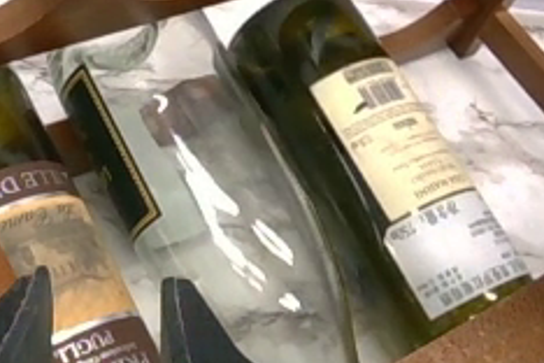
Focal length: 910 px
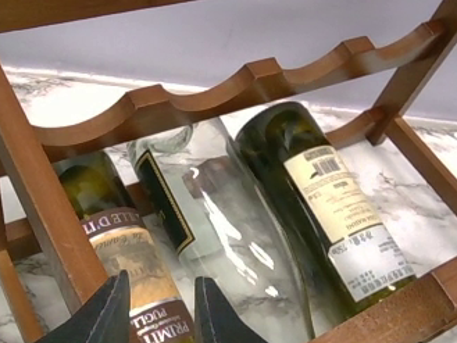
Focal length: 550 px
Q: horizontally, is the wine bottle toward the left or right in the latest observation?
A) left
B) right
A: A
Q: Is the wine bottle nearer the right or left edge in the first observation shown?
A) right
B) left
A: B
